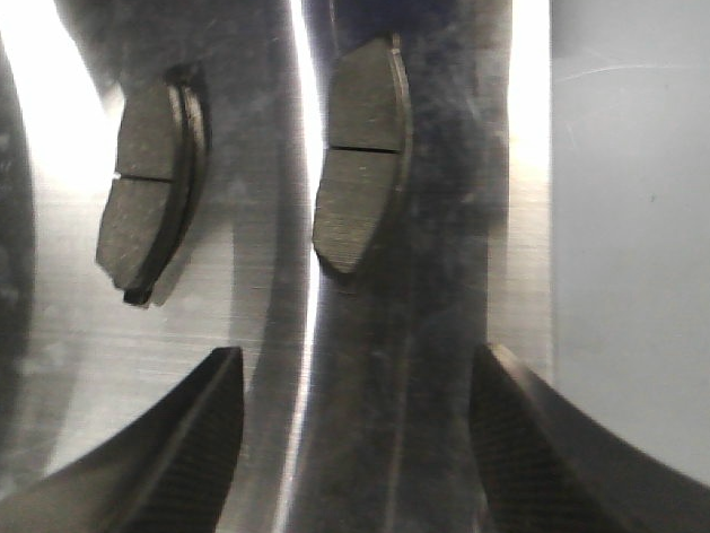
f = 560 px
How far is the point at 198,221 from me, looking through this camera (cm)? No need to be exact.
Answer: 26 centimetres.
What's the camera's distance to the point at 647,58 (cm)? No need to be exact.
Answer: 86 centimetres.
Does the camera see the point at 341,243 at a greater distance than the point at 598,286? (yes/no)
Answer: No.
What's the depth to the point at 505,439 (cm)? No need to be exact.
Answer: 10 centimetres.
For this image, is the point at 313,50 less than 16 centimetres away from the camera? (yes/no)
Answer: No.
